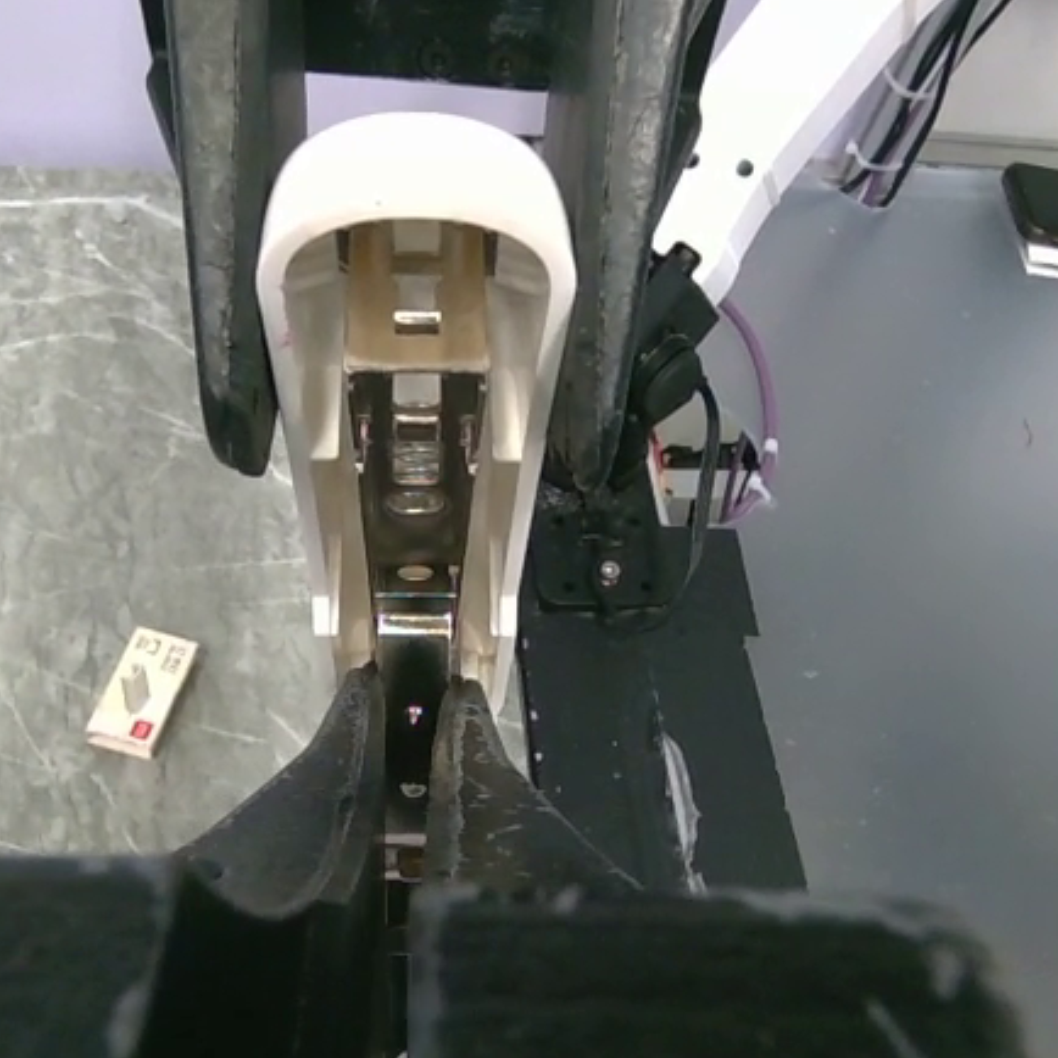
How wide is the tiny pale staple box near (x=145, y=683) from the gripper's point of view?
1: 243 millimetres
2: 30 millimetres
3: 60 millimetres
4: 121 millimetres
2
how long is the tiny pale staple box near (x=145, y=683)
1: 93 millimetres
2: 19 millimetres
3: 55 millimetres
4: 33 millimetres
3
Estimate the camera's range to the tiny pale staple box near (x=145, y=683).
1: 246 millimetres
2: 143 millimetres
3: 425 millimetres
3
